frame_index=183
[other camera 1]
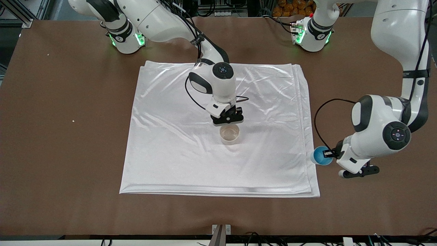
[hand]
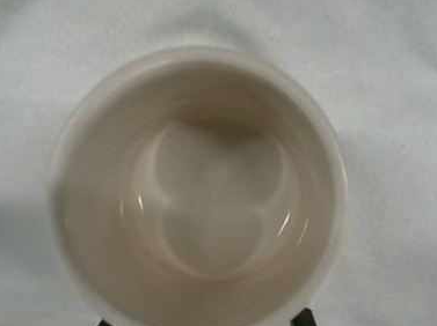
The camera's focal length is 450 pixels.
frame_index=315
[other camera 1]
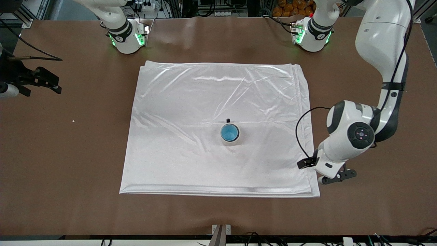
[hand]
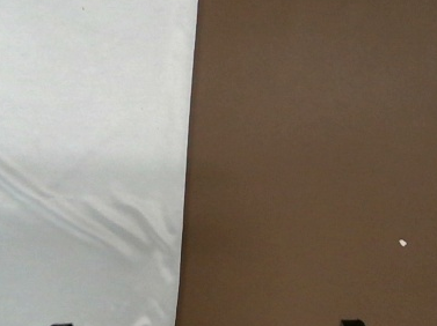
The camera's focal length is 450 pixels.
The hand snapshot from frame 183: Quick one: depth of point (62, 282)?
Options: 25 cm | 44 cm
25 cm
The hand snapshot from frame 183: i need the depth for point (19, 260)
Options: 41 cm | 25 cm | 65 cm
25 cm
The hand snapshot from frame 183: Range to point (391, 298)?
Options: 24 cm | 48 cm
24 cm
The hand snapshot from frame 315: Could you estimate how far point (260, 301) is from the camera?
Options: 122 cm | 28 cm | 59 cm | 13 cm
59 cm
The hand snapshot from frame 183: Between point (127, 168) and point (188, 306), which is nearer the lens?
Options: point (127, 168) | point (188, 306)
point (188, 306)
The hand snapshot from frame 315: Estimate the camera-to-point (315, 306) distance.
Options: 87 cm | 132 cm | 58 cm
58 cm
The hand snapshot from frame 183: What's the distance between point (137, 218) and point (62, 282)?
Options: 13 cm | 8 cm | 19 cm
8 cm
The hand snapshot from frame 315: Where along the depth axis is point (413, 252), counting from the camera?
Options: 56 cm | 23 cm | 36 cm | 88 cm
56 cm
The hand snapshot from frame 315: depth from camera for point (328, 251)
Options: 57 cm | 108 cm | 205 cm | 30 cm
57 cm
